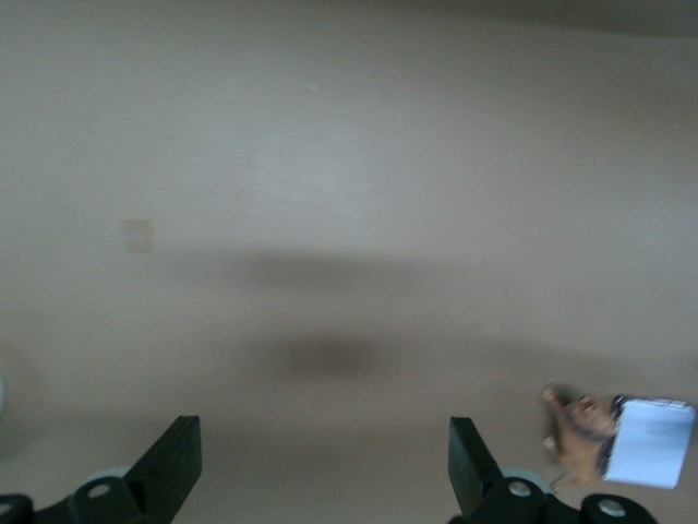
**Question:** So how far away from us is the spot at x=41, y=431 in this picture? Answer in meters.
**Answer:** 0.373 meters.

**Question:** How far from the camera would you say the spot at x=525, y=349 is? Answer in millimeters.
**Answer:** 403 millimeters.

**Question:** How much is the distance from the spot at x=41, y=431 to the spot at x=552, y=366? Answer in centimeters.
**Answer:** 47.5 centimeters.

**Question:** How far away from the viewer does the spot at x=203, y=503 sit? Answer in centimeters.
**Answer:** 39.5 centimeters.

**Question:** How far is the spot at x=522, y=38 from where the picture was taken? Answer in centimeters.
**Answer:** 36.5 centimeters.

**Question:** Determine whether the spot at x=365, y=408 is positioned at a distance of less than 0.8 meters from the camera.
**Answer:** Yep.

